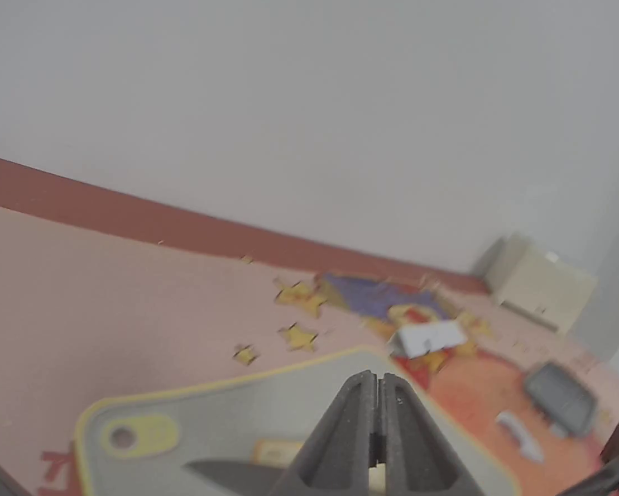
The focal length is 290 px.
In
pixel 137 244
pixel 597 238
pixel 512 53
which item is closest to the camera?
pixel 137 244

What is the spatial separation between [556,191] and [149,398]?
91.2cm

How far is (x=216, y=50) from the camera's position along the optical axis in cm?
32.7

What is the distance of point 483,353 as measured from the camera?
0.350 metres

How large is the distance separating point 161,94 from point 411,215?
45.2cm

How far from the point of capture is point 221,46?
326 millimetres

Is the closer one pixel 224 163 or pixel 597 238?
pixel 224 163

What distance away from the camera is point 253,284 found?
324 mm

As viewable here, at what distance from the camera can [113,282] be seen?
0.242m

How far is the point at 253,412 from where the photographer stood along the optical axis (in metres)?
0.187

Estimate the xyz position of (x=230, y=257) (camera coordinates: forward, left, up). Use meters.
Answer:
(0.355, 0.096, -0.012)

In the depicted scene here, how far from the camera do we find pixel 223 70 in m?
0.342

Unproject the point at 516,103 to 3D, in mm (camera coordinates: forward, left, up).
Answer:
(456, -413, 297)

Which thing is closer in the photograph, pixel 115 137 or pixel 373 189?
pixel 115 137

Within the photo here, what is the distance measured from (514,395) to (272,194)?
0.431 m

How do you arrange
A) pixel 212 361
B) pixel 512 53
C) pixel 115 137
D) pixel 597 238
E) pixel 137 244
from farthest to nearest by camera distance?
1. pixel 597 238
2. pixel 512 53
3. pixel 115 137
4. pixel 137 244
5. pixel 212 361

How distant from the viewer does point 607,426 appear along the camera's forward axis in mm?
247

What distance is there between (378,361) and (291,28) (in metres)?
0.419

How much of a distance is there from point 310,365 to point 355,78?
38.1cm

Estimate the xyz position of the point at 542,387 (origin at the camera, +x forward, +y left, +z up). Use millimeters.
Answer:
(300, -309, -202)

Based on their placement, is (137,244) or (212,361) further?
(137,244)

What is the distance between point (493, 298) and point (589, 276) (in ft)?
0.798

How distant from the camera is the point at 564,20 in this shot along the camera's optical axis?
0.371 metres
